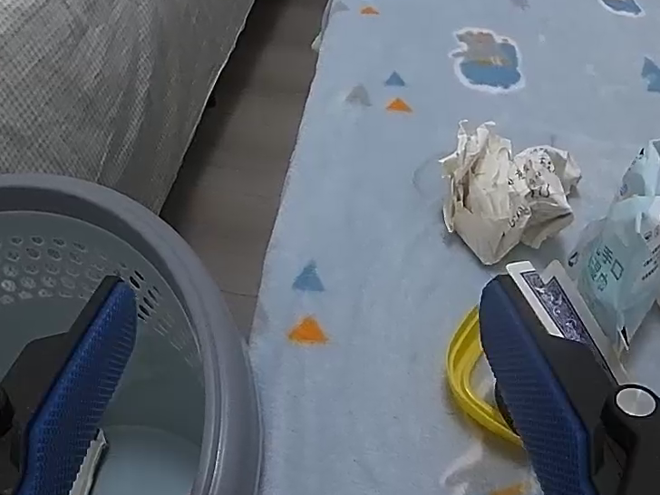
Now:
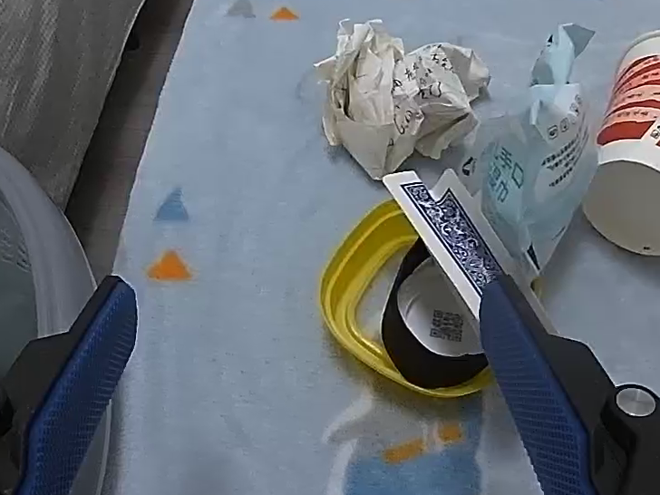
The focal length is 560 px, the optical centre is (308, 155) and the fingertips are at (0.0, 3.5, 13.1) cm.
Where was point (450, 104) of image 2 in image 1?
[555, 204]
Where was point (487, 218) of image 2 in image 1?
[586, 302]
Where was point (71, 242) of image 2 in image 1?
[222, 303]
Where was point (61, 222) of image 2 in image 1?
[213, 284]
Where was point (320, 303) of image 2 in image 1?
[444, 369]
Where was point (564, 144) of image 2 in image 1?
[655, 246]
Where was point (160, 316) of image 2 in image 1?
[301, 374]
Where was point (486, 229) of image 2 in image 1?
[584, 312]
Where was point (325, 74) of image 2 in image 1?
[447, 170]
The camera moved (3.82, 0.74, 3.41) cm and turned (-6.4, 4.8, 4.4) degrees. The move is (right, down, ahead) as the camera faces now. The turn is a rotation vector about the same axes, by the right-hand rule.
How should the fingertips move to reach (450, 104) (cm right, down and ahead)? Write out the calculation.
In image 1: (555, 204)
Lens distortion: too large to triangulate
Estimated depth ≈ 21.4 cm
Right of the camera ≈ 5.6 cm
Down from the camera ≈ -2.0 cm
Offset = (right, down, depth) - fingertips = (5.6, -2.0, 21.4) - (0.0, 3.5, 13.1) = (5.6, -5.5, 8.3) cm
Between the fingers? no
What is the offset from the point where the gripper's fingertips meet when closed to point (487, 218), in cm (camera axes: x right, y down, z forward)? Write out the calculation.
In image 1: (586, 302)
Lens distortion: too large to triangulate
Estimated depth ≈ 17.6 cm
Right of the camera ≈ 5.9 cm
Down from the camera ≈ 2.0 cm
Offset = (right, down, depth) - fingertips = (5.9, 2.0, 17.6) - (0.0, 3.5, 13.1) = (5.9, -1.5, 4.5) cm
Between the fingers? no
